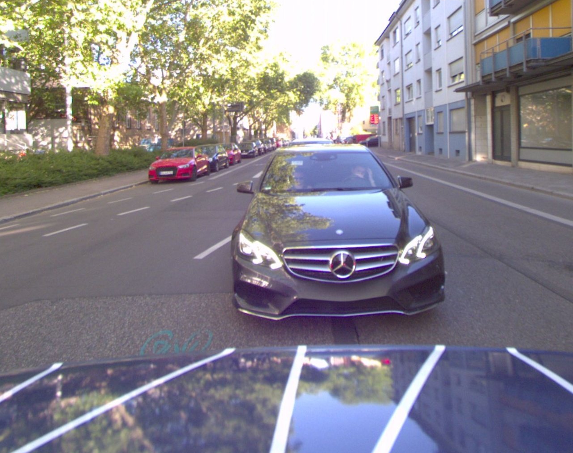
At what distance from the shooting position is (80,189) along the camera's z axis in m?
15.2

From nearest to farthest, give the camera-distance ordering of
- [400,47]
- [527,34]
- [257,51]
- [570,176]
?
[527,34]
[570,176]
[257,51]
[400,47]

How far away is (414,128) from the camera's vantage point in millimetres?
33245

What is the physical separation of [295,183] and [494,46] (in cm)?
1695

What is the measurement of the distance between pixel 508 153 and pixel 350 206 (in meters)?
15.9

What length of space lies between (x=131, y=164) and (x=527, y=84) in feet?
59.3

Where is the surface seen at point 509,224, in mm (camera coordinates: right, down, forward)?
(4286, -72, 7794)

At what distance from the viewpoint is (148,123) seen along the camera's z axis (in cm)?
6045

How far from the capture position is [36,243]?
7.71 metres

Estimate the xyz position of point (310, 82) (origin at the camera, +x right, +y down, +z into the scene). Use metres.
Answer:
(3.18, -18.71, 50.27)

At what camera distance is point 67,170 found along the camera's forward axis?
51.1ft

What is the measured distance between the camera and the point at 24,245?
7.64m

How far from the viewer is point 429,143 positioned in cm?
2904

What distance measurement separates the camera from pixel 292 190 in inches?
249

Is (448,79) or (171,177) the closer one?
(171,177)

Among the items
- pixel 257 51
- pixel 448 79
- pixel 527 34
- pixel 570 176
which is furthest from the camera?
pixel 257 51

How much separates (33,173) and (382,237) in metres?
14.1

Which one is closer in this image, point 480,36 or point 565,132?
point 565,132

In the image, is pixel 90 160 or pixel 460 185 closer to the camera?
pixel 460 185

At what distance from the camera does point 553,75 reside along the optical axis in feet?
42.7

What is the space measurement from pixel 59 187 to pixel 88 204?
3.09 metres

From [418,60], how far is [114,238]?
28696mm

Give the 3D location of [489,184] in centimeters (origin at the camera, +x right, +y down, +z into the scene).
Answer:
(702, -147, 1379)
